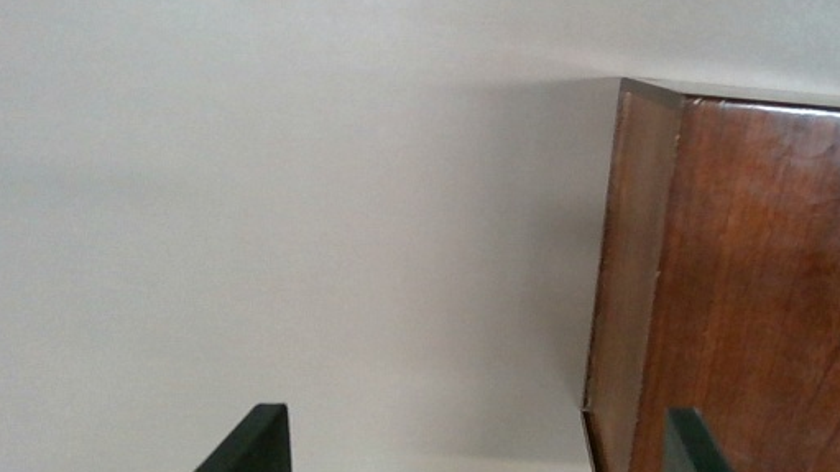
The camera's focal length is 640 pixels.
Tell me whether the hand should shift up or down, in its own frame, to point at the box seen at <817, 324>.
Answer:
The gripper should go down.
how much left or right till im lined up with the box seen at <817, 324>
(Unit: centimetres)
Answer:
I'd say 20.6 cm right.
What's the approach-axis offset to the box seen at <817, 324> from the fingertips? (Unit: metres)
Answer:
About 0.247 m.
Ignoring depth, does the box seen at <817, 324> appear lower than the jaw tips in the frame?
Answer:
No.
